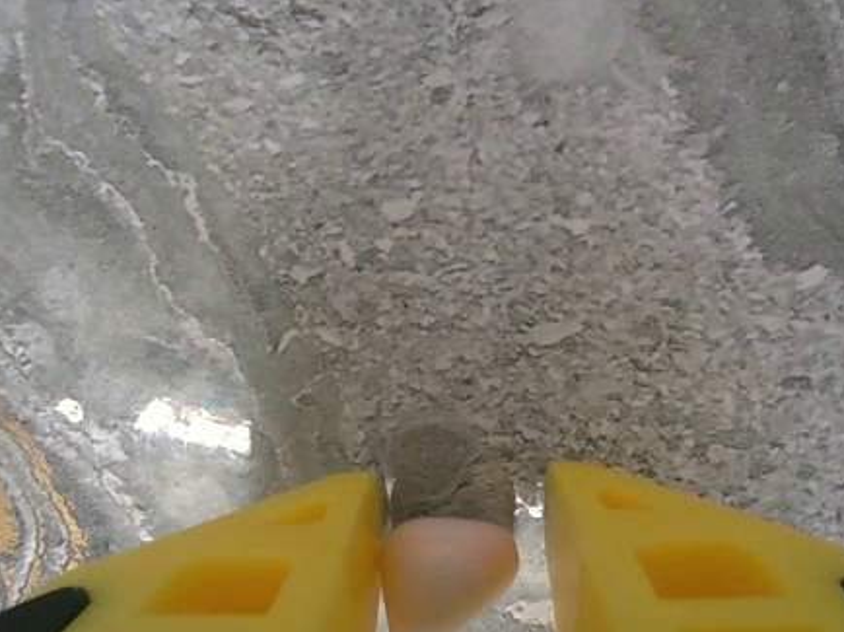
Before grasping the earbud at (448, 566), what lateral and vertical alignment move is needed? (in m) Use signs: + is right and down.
-0.002, 0.002
